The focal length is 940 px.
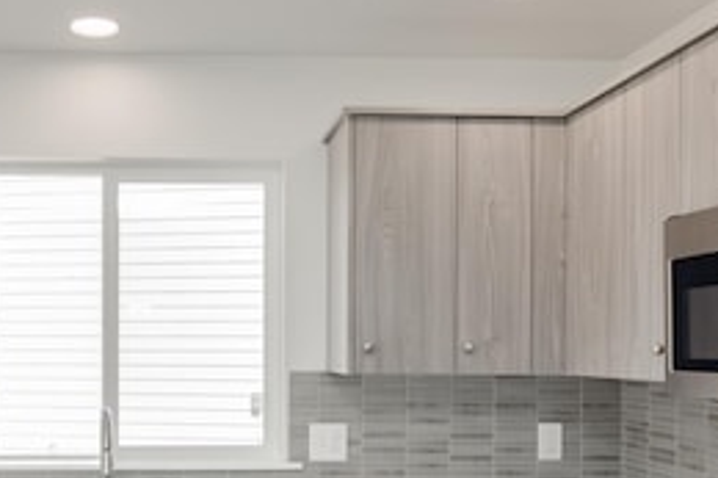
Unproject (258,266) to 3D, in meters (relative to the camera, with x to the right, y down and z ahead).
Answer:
(-0.34, 0.09, 3.09)

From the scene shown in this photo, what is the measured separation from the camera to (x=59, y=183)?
3014mm

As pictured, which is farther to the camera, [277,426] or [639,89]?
[277,426]

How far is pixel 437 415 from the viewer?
3051 millimetres

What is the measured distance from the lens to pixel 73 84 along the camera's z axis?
2.96m

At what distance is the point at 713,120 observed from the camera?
2150 mm

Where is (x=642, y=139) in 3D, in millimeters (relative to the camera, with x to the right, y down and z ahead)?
(669, -228, 2462)

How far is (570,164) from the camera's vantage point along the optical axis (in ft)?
9.44

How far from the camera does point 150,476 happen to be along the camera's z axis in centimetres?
283

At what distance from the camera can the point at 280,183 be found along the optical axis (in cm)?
312

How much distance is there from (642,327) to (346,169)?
0.93 m

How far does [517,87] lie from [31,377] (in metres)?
1.85

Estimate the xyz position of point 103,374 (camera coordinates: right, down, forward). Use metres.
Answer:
(-0.83, 0.44, 2.95)

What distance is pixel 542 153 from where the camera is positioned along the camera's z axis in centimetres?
289

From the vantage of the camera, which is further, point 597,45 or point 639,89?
point 597,45

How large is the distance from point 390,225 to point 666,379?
0.89 metres

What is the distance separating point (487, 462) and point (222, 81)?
1494mm

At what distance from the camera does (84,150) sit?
2946mm

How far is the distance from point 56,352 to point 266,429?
2.42 feet

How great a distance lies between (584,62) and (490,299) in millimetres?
958

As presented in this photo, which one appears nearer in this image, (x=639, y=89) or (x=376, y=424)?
(x=639, y=89)
